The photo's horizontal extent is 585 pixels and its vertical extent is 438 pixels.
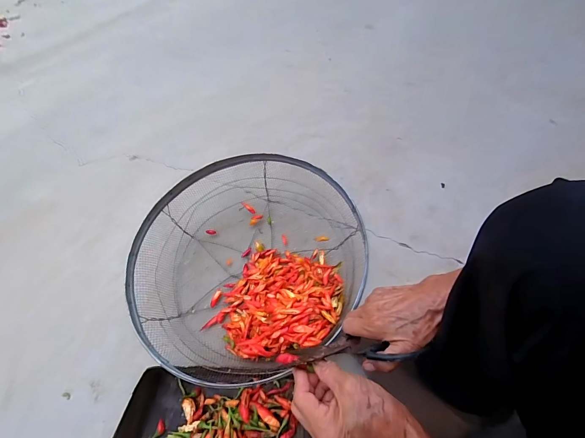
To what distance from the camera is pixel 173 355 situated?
52.6 cm

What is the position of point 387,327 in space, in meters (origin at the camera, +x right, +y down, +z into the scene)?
(0.113, 0.129, 0.362)

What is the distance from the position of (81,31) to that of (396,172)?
155.8 cm

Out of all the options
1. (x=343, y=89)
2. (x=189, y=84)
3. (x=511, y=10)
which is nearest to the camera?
(x=343, y=89)

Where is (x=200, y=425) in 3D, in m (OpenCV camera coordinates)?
(-0.151, 0.341, 0.504)

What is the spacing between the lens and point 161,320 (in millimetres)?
572

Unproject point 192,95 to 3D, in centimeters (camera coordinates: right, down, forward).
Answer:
(-33.9, -41.8, 103.4)

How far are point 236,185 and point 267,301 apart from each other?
0.298m

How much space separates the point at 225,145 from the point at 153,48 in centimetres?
70.8

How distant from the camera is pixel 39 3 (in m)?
1.473

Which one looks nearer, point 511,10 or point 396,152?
point 396,152

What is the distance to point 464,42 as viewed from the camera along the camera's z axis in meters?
1.397

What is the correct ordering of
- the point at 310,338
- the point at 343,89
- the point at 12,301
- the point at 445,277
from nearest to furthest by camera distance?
the point at 445,277
the point at 310,338
the point at 12,301
the point at 343,89

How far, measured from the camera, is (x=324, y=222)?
0.701m

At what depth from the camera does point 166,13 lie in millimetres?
1431

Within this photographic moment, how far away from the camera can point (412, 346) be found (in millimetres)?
349

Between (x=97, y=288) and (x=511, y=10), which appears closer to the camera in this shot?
(x=97, y=288)

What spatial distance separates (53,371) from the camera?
0.585m

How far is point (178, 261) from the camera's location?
682 millimetres

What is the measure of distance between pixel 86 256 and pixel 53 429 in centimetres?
34.5

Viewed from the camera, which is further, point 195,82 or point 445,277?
point 195,82

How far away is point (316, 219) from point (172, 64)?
876mm

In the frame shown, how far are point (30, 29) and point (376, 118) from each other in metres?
1.599
